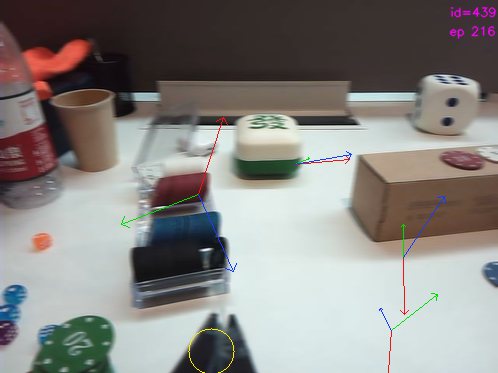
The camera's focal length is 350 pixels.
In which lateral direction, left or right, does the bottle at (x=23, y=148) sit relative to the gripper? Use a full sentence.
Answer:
Horizontally, the bottle at (x=23, y=148) is offset from the gripper to the left.
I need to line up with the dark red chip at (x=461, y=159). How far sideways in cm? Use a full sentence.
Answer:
Measured left/right from the fingertips, the dark red chip at (x=461, y=159) sits 21.3 cm right.
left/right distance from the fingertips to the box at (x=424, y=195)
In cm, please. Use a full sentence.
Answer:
The TCP must translate sideways to align with the box at (x=424, y=195), by 16.6 cm right.
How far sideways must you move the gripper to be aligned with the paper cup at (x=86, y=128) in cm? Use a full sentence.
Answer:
The left/right displacement of the paper cup at (x=86, y=128) relative to the tool tip is 20.5 cm left.
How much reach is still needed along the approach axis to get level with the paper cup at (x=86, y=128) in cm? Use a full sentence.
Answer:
The forward distance from the fingertips along the tool axis to the paper cup at (x=86, y=128) is 35.6 cm.
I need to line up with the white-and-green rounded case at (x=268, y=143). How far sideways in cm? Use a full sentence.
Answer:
The sideways correction needed to align the end effector with the white-and-green rounded case at (x=268, y=143) is 2.2 cm right.
